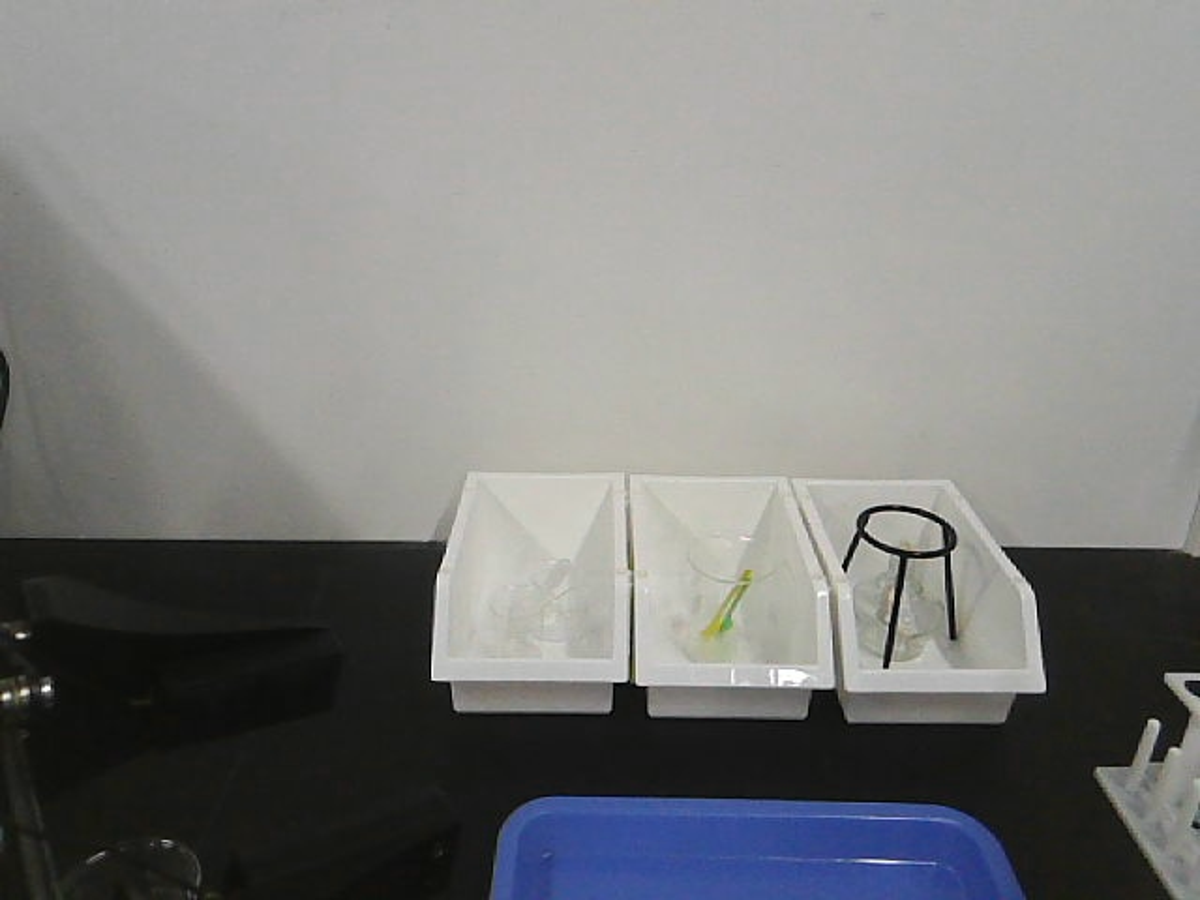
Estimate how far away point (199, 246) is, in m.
0.881
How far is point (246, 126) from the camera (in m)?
0.835
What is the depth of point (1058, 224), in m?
0.858
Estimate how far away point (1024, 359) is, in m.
0.918
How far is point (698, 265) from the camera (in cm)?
87.6
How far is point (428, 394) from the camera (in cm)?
93.2
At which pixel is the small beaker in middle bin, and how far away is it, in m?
(715, 563), 0.905 m
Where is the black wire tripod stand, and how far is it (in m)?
(859, 535), 0.896 m
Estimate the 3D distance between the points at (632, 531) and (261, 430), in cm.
41.2
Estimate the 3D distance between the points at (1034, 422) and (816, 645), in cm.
39.4
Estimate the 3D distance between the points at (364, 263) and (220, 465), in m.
0.280
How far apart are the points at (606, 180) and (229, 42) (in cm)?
34.9
